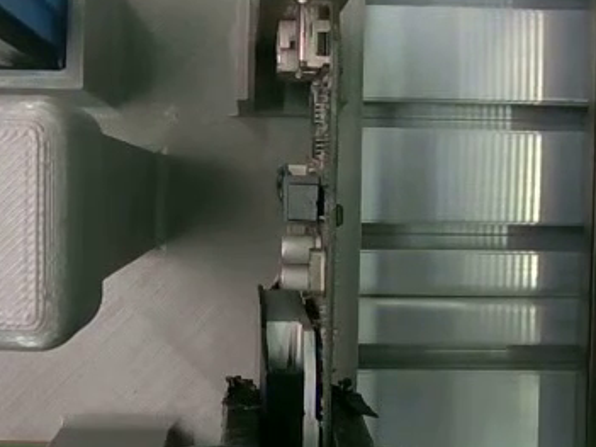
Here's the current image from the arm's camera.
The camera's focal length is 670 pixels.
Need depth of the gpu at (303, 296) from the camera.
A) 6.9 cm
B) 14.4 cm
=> B)
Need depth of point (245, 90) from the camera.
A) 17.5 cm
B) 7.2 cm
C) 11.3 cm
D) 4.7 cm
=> A)
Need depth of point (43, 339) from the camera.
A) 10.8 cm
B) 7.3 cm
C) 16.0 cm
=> B)
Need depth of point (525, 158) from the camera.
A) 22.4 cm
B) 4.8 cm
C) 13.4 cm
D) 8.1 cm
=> A)
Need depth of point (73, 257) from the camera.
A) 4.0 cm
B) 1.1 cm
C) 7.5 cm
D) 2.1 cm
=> C)
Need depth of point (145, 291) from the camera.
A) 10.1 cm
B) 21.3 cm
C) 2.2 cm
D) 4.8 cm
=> B)
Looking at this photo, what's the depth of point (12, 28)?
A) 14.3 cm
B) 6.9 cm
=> A)
